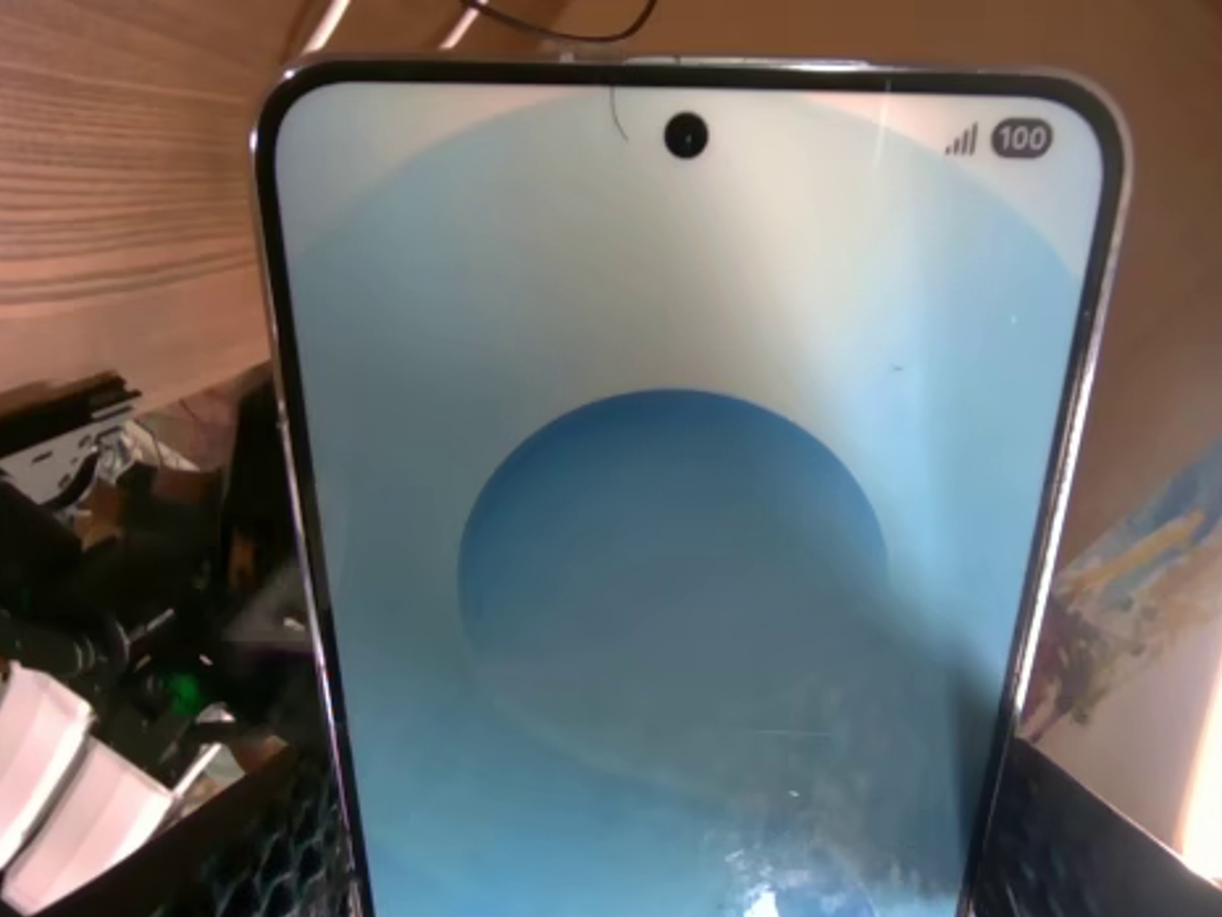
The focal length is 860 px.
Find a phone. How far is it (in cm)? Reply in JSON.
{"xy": [689, 298], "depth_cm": 7.3}
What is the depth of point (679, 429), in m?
0.077
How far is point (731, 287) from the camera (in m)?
0.072
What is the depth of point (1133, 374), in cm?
85.7
